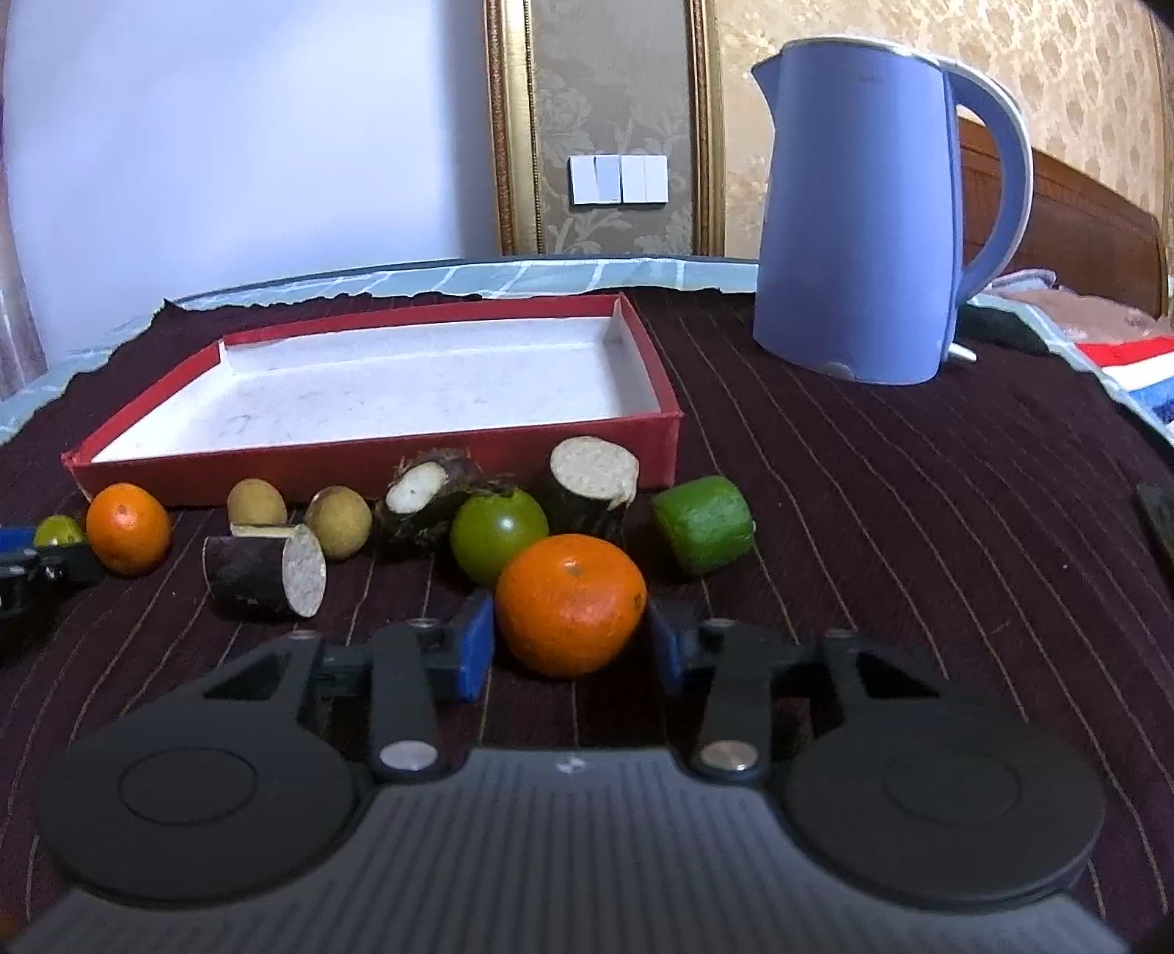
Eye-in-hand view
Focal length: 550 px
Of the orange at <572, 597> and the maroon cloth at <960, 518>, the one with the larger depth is the maroon cloth.
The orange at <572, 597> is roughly 4.1 centimetres across.
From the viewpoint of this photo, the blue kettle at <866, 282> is 28.8 centimetres away.
